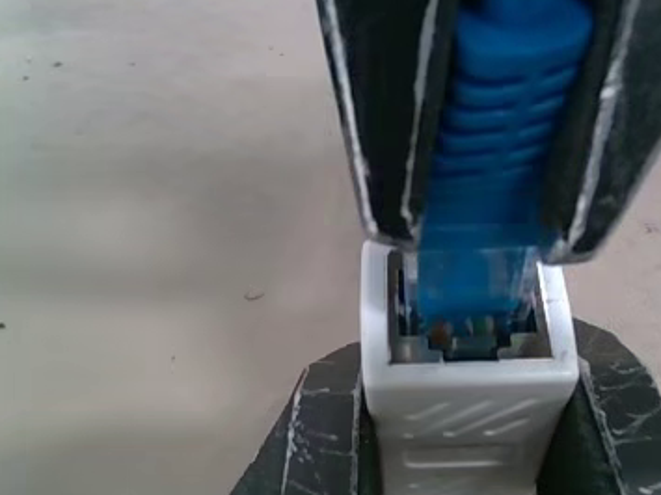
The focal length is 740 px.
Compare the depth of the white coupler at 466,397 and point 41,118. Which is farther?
point 41,118

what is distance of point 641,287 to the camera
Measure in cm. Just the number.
11

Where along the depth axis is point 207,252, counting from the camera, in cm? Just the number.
12

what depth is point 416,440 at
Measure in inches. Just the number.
3

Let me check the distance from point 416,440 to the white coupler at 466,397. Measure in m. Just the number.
0.01

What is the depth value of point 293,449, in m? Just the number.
0.07

